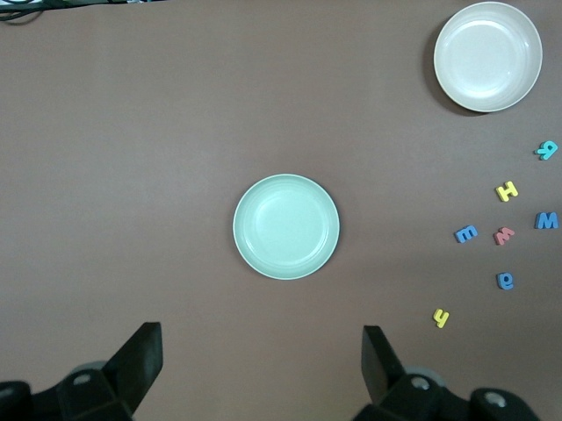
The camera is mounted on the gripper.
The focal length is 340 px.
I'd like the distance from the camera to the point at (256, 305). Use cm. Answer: 67.7 centimetres
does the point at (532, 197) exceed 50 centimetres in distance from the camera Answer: yes
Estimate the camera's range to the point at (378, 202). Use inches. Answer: 26.2 inches
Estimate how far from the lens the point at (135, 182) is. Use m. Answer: 0.666 metres
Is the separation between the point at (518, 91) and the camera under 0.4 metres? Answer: no
